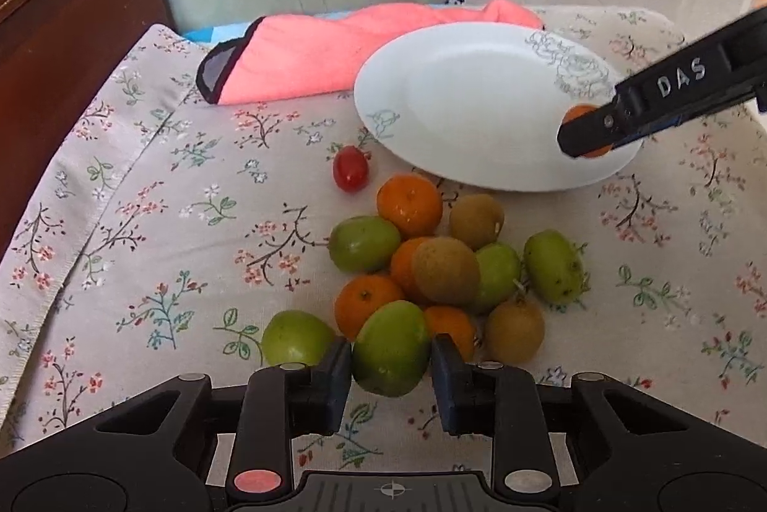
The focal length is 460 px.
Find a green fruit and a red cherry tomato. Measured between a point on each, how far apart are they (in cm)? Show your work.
Green fruit: pixel (391, 353), depth ≈ 13.6 cm
Red cherry tomato: pixel (349, 168), depth ≈ 25.9 cm
Offset in the image plane ≈ 7.7 cm
Depth offset = 25.9 − 13.6 = 12.3 cm
Straight-line distance = √(offset in the image plane² + depth offset²) = √(7.7² + 12.3²) = 14.5 cm
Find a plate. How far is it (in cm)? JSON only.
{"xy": [475, 105], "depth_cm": 30.7}
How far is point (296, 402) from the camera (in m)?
0.097
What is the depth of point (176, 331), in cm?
21.4
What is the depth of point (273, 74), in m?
0.323
